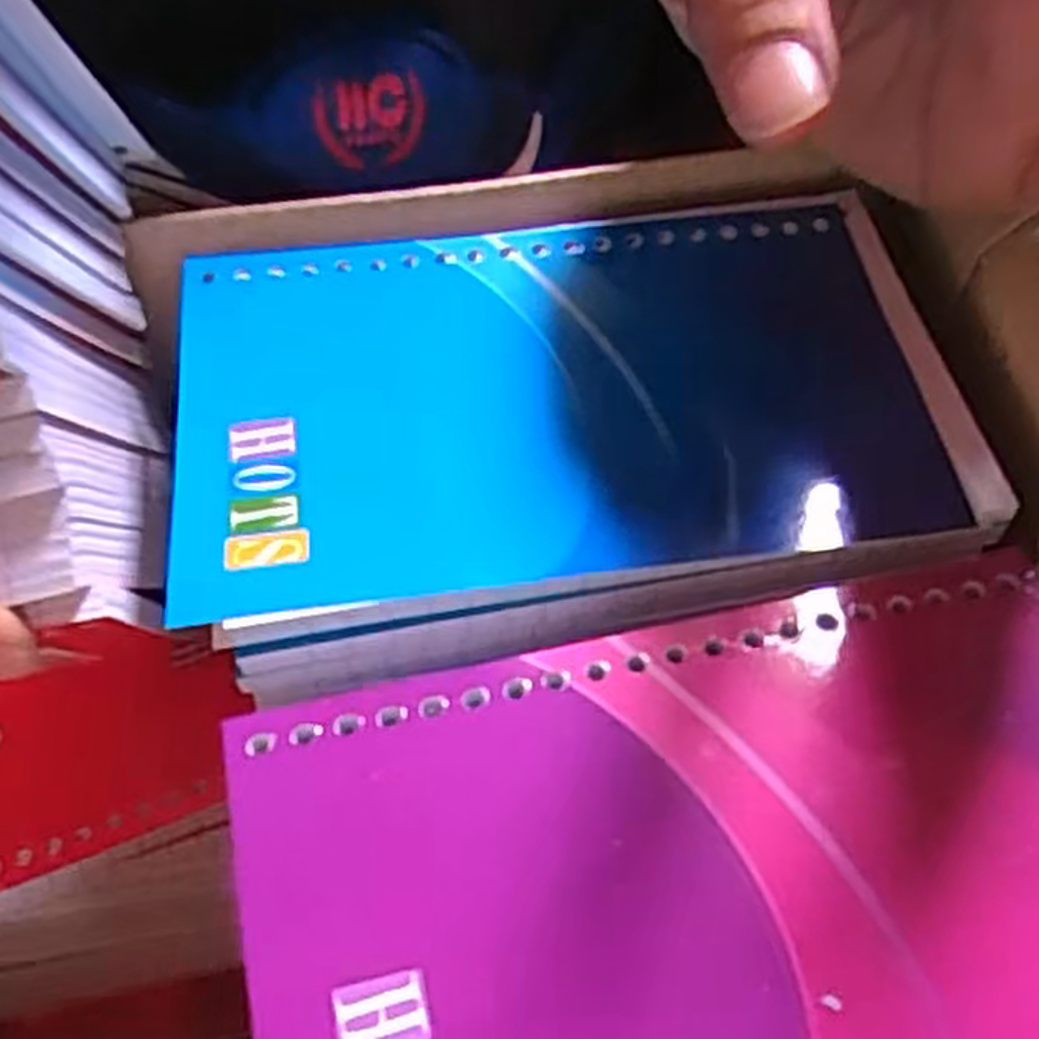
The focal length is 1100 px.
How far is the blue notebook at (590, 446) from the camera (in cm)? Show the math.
Endpoints: (166, 547), (1003, 472)
Real span ≈ 15.3 cm
Span in the image = √((1003 - 166)² + (547 - 472)²) = 840 px
Distance = focal length · real span / span in the image = 1100 · 15.3 / 840 = 20.0 cm
